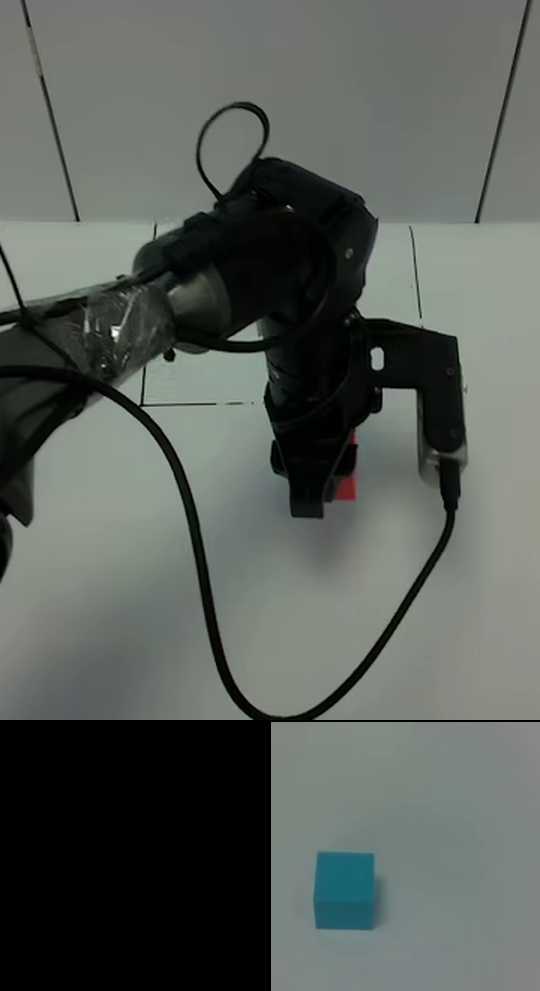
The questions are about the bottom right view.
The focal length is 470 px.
The estimated distance from the table at <474, 760> to the cyan cube at <344, 890> is 220mm.
From the look of it, the table at <474, 760> is 475mm from the camera.
Side to side, the width of the cyan cube at <344, 890> is about 43mm.
